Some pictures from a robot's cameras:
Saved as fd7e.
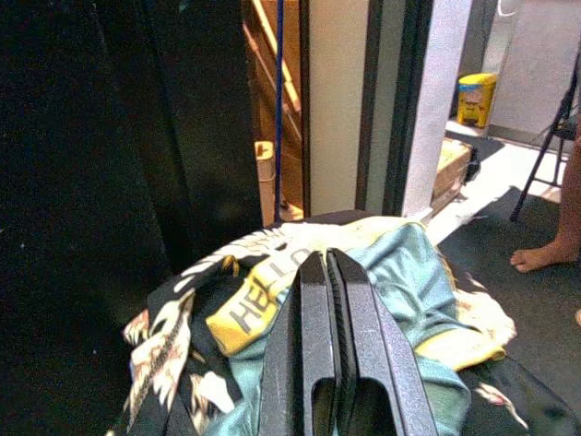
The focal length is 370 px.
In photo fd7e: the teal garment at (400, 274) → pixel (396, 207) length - 91.5 centimeters
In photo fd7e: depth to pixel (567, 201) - 112.0 centimeters
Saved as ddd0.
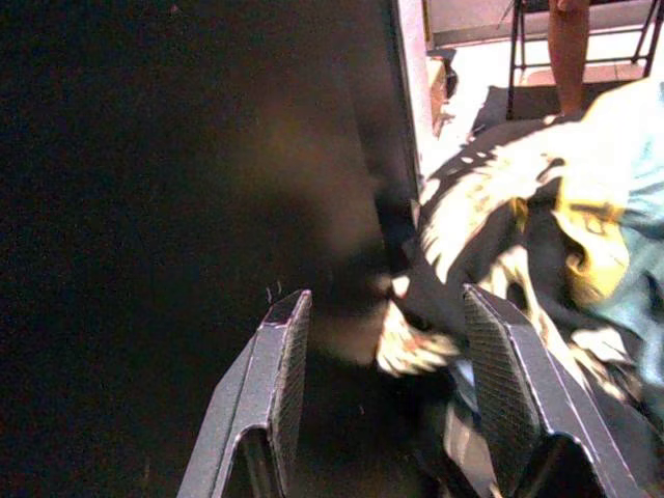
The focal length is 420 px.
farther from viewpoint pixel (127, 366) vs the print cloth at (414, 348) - the print cloth at (414, 348)
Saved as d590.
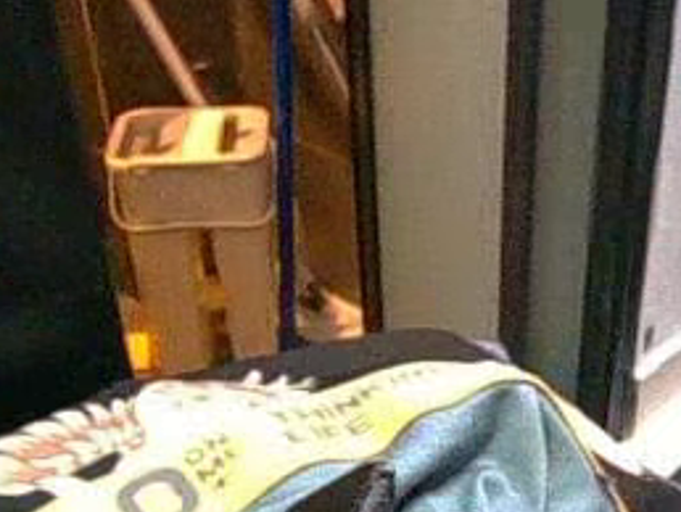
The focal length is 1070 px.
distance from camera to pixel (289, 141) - 126.4 centimeters
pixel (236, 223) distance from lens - 130.3 centimeters
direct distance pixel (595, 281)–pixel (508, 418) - 85.9 centimeters
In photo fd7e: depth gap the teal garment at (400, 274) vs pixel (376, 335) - 21.6 centimeters
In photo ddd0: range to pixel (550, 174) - 27.2 centimeters
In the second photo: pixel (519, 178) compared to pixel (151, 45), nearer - pixel (151, 45)
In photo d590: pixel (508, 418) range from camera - 29.5 centimeters
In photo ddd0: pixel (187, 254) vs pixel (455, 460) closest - pixel (187, 254)
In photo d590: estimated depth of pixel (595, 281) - 112.4 centimeters
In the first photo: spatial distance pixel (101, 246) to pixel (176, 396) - 14.2 centimeters
